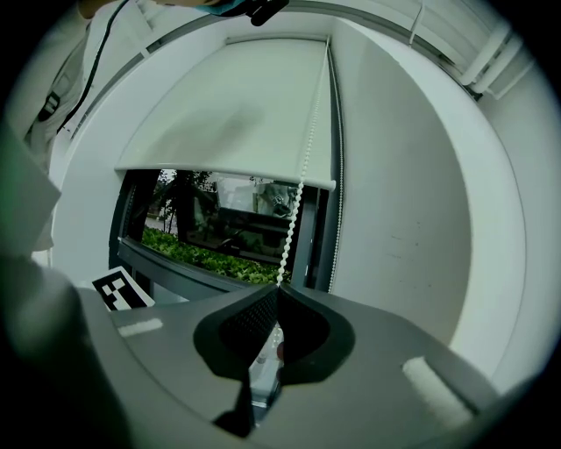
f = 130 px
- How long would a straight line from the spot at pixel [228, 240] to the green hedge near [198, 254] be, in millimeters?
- 423 mm
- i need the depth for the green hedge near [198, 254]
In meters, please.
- 0.877 m
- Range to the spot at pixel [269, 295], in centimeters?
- 8.8 cm
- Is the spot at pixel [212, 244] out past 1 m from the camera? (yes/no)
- No
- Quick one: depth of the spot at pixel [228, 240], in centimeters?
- 67.0 cm
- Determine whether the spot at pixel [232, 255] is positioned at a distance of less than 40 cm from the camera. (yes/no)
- No
